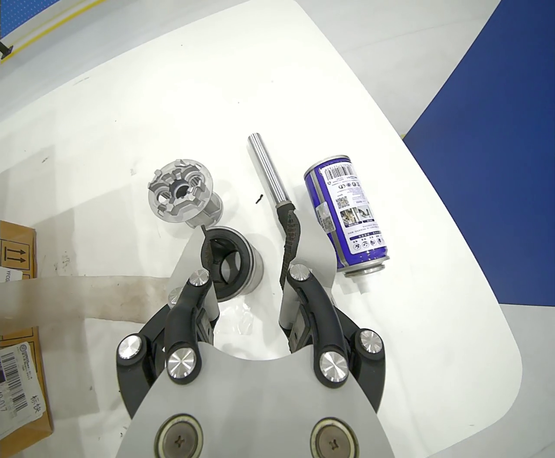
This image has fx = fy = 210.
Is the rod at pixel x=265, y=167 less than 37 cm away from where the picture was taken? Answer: yep
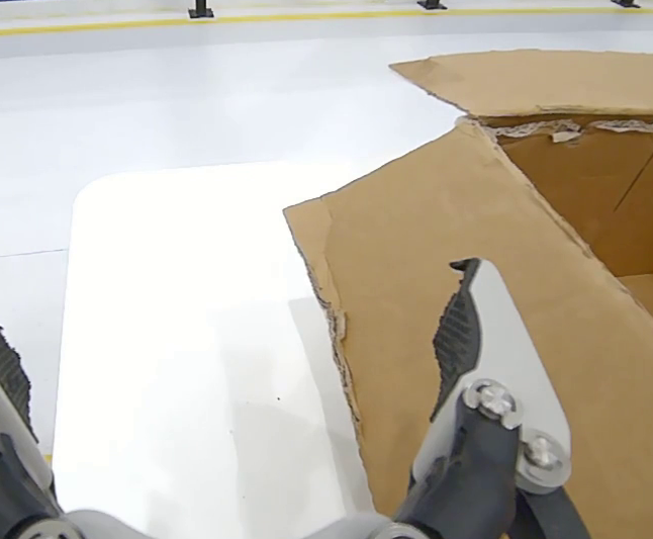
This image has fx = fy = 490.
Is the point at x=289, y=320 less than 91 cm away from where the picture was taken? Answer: yep
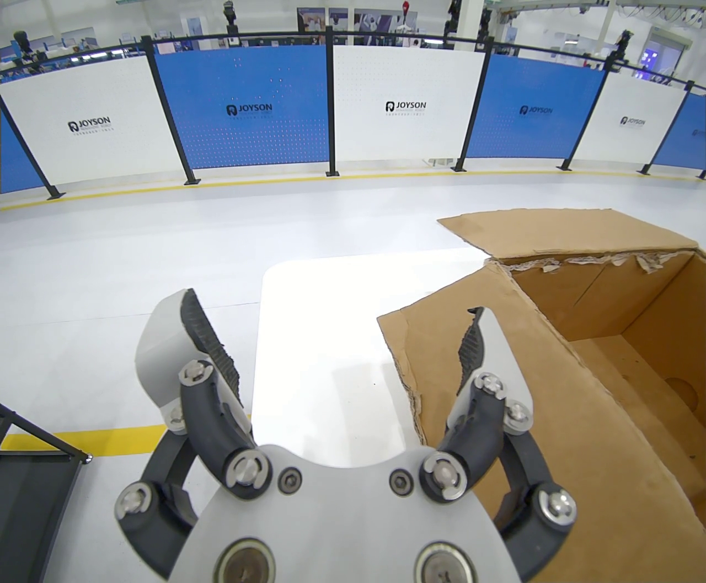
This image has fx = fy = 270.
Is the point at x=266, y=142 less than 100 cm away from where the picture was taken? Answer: nope
